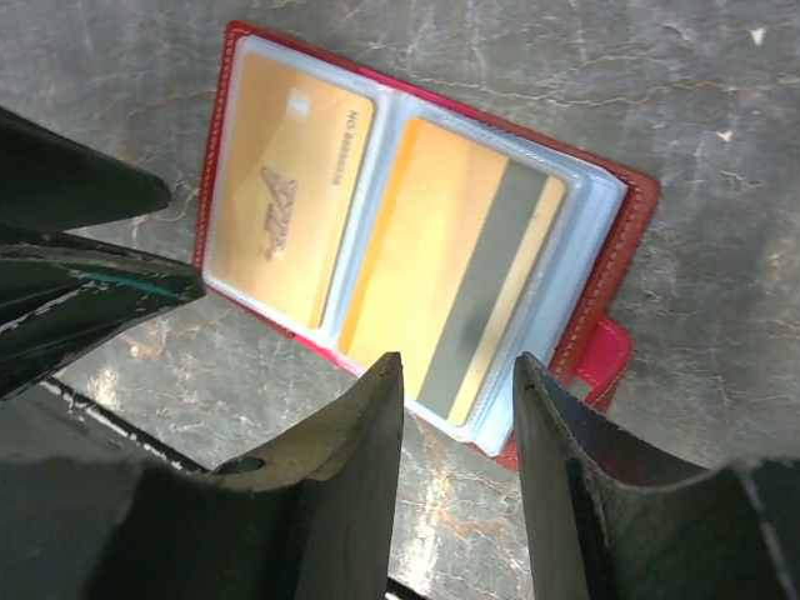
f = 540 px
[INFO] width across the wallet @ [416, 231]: 97mm.
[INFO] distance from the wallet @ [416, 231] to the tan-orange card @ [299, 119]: 56mm.
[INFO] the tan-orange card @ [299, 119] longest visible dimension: 84mm.
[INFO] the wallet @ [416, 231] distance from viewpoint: 170mm.
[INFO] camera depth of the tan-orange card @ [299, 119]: 178mm.
